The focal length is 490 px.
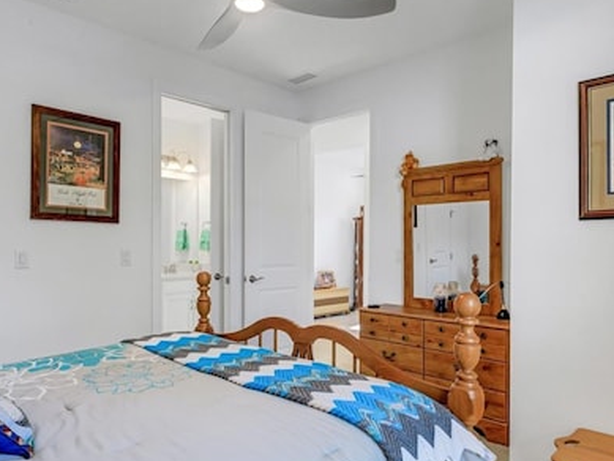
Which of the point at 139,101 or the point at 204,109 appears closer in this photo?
the point at 139,101

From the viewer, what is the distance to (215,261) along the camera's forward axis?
4018mm

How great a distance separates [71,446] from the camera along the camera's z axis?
3.80 ft

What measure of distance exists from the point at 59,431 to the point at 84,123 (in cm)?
234

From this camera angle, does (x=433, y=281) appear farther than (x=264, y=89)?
No

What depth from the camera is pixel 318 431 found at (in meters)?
1.27

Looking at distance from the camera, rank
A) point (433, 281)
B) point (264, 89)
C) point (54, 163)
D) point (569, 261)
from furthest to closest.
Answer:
point (264, 89)
point (433, 281)
point (54, 163)
point (569, 261)

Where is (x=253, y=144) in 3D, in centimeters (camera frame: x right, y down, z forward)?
(-45, -71, 402)

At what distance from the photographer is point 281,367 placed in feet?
5.90

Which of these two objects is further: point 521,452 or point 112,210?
point 112,210

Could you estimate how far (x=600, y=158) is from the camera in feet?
6.89

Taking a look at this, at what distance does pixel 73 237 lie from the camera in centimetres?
304

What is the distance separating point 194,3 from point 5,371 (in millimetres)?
2252

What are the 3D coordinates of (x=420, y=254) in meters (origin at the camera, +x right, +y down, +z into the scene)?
(0.85, 0.19, 3.69)

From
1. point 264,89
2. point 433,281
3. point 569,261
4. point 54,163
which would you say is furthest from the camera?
point 264,89

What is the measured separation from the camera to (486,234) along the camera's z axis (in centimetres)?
337

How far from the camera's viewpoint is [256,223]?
401cm

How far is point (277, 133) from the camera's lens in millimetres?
4214

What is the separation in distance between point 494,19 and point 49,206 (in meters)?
3.04

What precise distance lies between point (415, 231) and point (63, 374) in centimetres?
267

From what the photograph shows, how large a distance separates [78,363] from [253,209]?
224cm

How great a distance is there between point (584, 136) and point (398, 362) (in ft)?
6.12

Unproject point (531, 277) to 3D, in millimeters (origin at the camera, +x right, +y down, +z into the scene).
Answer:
(1033, 216, 2286)
